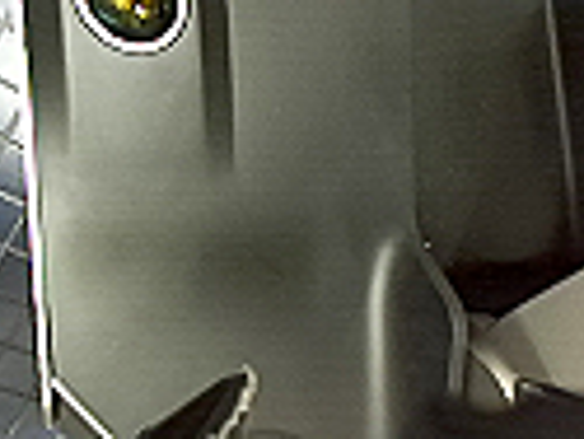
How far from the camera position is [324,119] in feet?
0.852

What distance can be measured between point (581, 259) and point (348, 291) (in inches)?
9.79

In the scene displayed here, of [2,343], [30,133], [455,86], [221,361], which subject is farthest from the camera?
[2,343]

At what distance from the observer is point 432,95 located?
0.327 m

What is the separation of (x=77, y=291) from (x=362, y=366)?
0.176m

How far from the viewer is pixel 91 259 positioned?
21.8 cm

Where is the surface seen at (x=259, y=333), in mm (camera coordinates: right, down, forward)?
(-20, 69, 251)

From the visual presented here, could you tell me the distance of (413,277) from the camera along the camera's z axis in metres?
0.263

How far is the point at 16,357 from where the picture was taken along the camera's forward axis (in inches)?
19.33

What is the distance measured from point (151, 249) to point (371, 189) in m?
0.139

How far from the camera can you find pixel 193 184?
23.4 cm

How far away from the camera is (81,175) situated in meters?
0.215

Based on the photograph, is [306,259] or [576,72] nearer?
[306,259]

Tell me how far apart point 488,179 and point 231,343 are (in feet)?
0.812

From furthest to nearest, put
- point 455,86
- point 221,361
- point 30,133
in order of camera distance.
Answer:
point 455,86 → point 221,361 → point 30,133

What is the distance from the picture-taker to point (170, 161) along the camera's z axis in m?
0.229

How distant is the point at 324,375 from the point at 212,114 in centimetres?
17.4

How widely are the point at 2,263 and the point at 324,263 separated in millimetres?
405

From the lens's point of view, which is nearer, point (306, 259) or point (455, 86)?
point (306, 259)

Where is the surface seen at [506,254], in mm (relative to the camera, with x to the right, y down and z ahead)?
(184, 30, 355)

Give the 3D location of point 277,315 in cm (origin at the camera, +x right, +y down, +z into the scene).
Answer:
(-0.8, 5.9, 25.4)

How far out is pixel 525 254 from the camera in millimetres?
361
